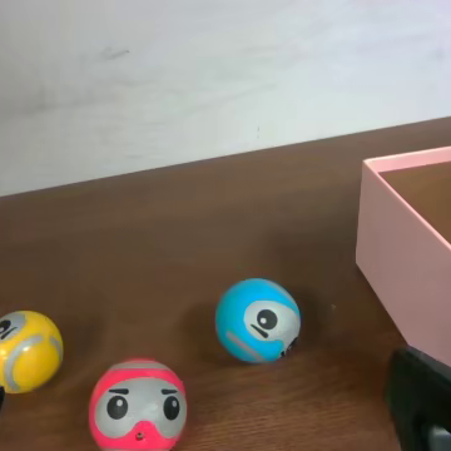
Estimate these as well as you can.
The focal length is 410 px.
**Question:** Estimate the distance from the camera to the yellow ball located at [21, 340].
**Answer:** ~27.6 centimetres

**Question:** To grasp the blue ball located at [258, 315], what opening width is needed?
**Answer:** ~5.6 centimetres

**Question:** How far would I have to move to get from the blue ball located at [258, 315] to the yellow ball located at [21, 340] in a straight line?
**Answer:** ~16.1 centimetres

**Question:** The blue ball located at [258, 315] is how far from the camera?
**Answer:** ~26.3 centimetres

